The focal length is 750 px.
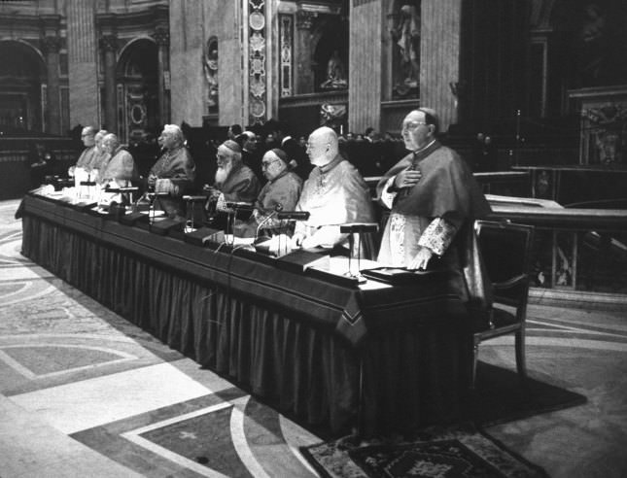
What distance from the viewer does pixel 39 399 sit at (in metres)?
4.64

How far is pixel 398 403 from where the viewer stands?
398 centimetres

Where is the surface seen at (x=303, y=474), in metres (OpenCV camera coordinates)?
(-0.05, 1.11, 3.54)

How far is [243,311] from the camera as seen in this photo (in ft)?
15.6

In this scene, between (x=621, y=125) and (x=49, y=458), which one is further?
(x=621, y=125)

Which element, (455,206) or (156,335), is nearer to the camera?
(455,206)

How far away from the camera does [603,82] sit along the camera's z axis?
15.2 meters

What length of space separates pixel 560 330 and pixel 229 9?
1488 centimetres

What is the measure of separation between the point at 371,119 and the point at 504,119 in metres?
3.00

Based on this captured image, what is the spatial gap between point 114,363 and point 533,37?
40.7 feet

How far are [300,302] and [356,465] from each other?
0.95m

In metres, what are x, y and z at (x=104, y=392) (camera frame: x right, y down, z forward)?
(-1.32, 0.96, 4.75)

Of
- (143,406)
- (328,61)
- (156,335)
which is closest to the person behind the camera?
(143,406)

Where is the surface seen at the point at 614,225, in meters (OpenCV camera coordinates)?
(2.66, -0.12, 6.66)

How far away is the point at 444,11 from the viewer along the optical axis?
13000mm

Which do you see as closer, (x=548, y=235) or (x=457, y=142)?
(x=548, y=235)

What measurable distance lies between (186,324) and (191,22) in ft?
54.4

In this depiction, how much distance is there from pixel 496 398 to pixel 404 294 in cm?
115

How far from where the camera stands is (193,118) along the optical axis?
20547 mm

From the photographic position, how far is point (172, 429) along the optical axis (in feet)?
13.5

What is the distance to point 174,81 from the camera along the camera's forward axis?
69.8 feet

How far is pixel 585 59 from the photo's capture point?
50.6 ft

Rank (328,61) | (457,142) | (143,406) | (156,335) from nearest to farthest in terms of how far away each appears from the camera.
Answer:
1. (143,406)
2. (156,335)
3. (457,142)
4. (328,61)
